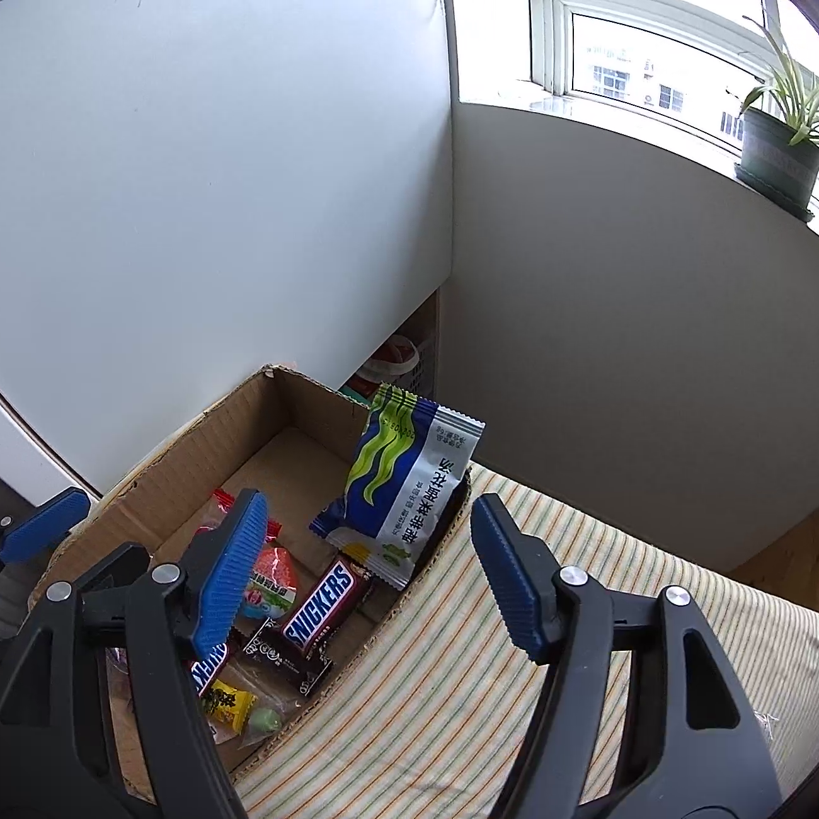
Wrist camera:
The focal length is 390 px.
Prompt: Which half of the photo would you search to find the part of the box at column 285, row 436, left or right?
A. right B. left
Response: B.

Prompt: Pushing it toward the image centre, which direction does the box at column 285, row 436 go: right or left?
A. left B. right
Response: B.

